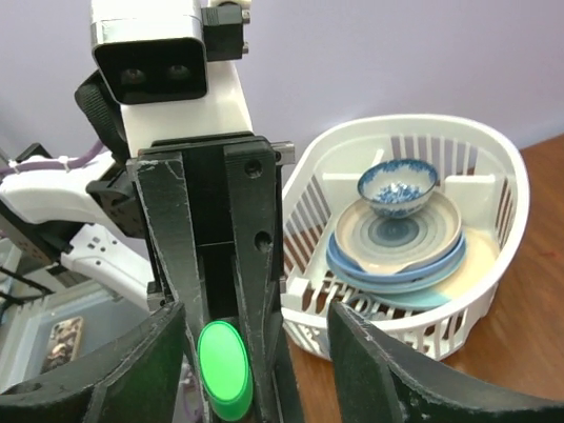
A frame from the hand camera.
Relative to my gripper, is the small green plastic cap on the left or the right? Use a full sentence.
Answer: With respect to the fingers, the small green plastic cap is located on the left.
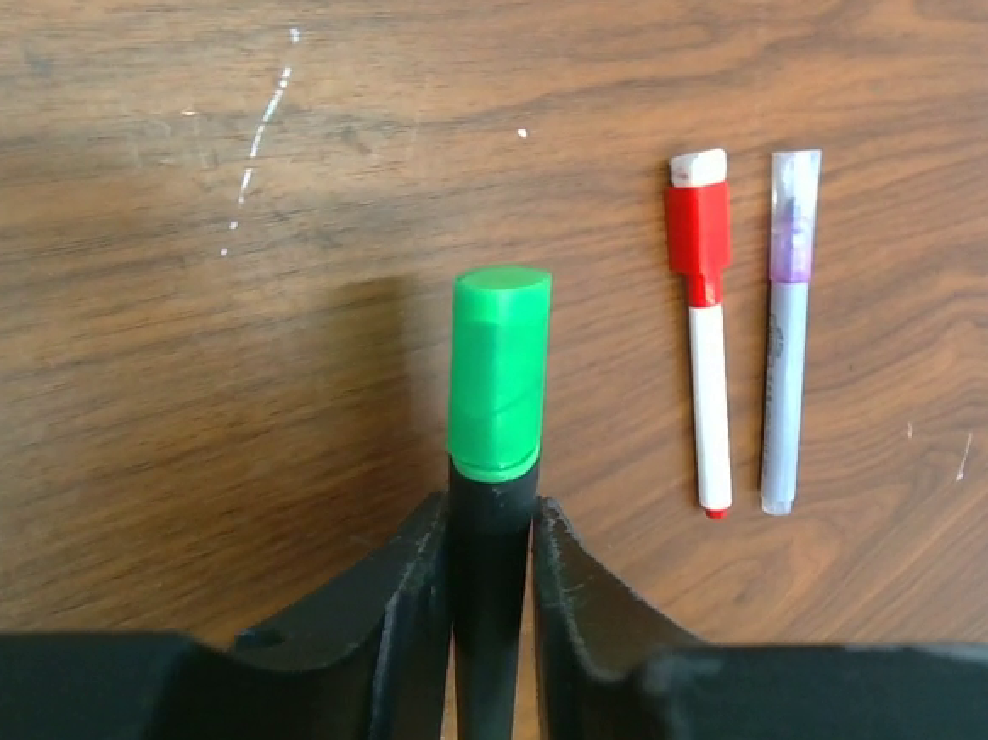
Relative to my gripper, is the marker at (698,202) on the left or the right? Use a full sentence.
Answer: With respect to the fingers, the marker at (698,202) is located on the right.
